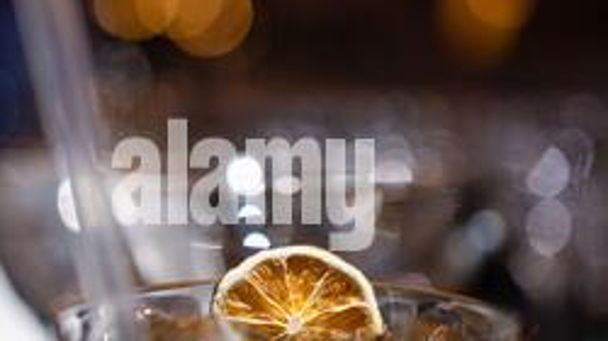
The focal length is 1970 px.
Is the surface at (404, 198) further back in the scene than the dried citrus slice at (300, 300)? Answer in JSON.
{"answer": true}
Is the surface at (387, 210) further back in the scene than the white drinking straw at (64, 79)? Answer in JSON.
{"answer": true}
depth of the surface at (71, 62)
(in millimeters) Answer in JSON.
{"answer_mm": 351}
